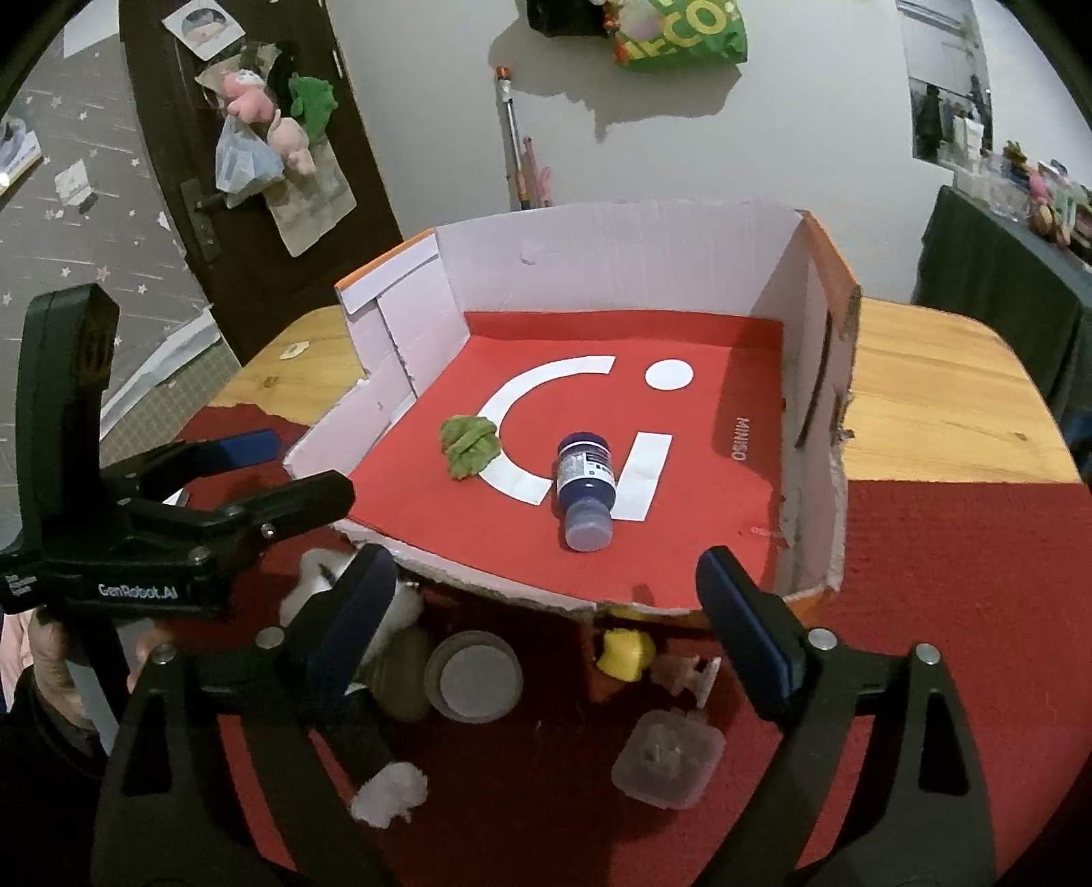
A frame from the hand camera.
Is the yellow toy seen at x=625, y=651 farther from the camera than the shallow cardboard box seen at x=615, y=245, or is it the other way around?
the shallow cardboard box
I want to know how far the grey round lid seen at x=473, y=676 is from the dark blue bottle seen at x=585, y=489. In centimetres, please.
approximately 9.7 cm
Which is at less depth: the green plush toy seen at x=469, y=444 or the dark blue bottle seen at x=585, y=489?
the dark blue bottle
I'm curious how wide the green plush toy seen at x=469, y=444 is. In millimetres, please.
approximately 34 mm
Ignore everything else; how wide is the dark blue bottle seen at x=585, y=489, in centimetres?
approximately 2.9 cm
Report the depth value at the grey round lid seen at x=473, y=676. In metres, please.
approximately 0.157 m
